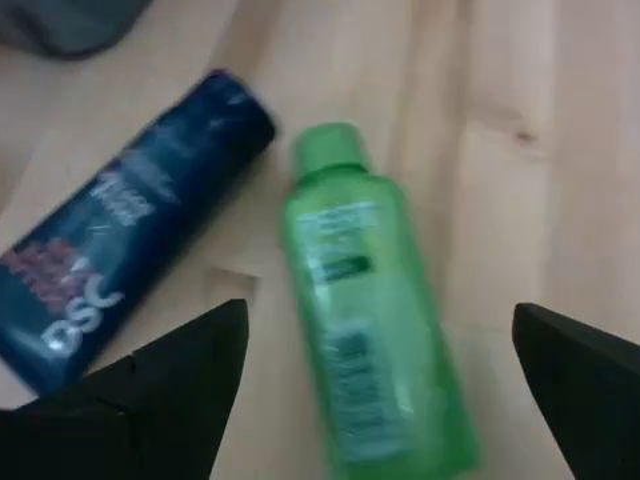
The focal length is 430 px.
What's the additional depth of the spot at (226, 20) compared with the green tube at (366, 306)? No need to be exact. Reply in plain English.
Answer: I'd say 71 millimetres.
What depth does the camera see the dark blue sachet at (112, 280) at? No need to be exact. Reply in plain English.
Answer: Around 121 millimetres.
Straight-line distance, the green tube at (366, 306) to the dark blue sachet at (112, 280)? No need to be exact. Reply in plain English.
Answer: Approximately 71 millimetres.
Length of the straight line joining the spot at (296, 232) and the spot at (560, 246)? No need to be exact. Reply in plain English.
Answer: roughly 88 millimetres
